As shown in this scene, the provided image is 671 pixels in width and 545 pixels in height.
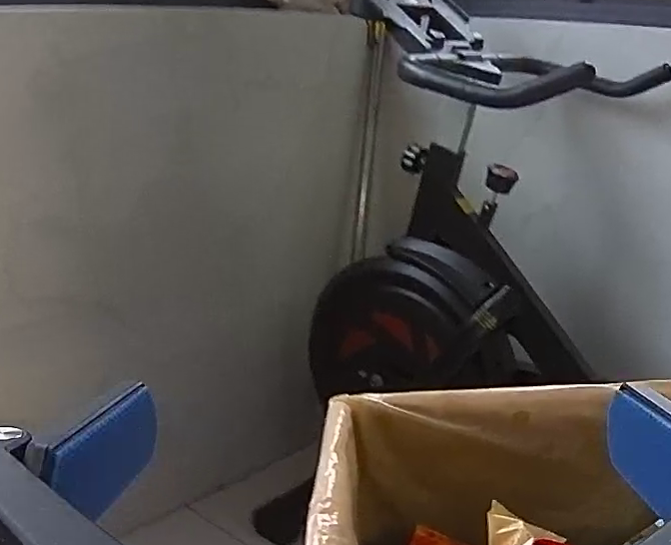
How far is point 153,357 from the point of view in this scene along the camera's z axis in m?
1.341

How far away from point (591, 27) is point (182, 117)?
778 mm

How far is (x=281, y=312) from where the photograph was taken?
156.5 cm

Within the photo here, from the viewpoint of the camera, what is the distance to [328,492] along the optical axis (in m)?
0.353

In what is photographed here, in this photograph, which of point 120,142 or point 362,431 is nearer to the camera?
point 362,431

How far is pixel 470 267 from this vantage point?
50.31 inches

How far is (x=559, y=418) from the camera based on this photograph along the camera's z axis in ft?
1.455

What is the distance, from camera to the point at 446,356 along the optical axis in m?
1.290

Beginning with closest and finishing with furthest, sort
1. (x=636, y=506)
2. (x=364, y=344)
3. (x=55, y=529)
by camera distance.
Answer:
(x=55, y=529) → (x=636, y=506) → (x=364, y=344)

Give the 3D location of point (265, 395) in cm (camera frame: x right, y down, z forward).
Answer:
(-15.1, 26.3, 157.2)

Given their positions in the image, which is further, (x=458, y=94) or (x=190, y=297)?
(x=190, y=297)

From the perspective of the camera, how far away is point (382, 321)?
1.402m

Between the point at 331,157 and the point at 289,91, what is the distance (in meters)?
0.190

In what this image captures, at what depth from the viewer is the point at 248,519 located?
1.493m

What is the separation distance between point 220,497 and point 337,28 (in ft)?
3.413

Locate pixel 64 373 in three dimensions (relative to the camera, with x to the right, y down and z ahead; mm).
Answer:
(-463, 177, 1208)

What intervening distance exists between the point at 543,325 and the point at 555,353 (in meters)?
0.051

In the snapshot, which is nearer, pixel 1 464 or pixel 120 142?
pixel 1 464

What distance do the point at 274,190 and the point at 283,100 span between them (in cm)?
18.1

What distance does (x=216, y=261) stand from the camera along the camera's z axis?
55.67 inches

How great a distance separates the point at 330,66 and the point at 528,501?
123.3 centimetres

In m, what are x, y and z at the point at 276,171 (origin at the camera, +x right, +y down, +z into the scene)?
(-0.120, -0.202, 1.481)

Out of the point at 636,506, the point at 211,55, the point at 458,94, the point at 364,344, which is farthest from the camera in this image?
the point at 364,344
